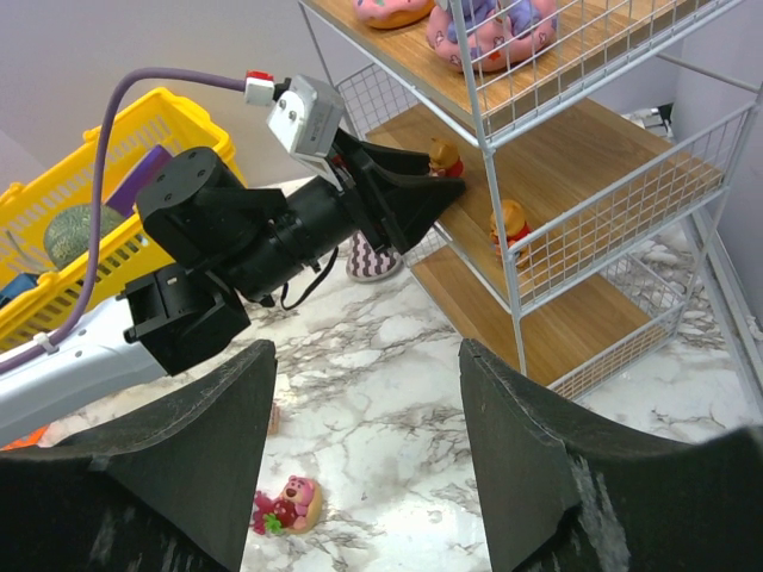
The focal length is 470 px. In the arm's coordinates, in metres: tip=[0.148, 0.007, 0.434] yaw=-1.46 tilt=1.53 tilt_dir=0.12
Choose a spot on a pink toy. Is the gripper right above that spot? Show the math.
Pink toy: pixel (494, 32)
Where the gripper would land: (509, 551)
Gap right in the picture ≈ 0.065 m (measured in the arm's xy plane; from this camera angle, the point appears left of the landing spot)
Gap up in the picture ≈ 0.147 m
Picture right, in the arm's axes = (cos(yaw), sin(yaw)) = (cos(-1.46), sin(-1.46)) = (0.111, -0.994)
Picture up, in the arm's axes = (-sin(yaw), cos(yaw)) = (0.994, 0.111)
Move = gap right × picture right + gap up × picture up = 0.065 × (0.111, -0.994) + 0.147 × (0.994, 0.111) = (0.153, -0.048) m
Goal = tip + move = (0.148, 0.007) + (0.153, -0.048) = (0.301, -0.041) m
Distance to move = √(0.153² + (-0.048)²) = 0.160 m
Lined up (within 0.02 m)? 0.160 ≥ 0.02, so no
